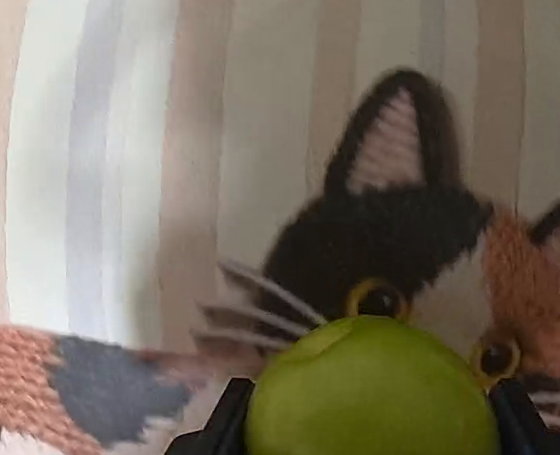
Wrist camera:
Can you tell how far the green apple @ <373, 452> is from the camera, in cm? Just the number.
8.0
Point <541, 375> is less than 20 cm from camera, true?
Yes.
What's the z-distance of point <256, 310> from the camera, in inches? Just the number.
5.1
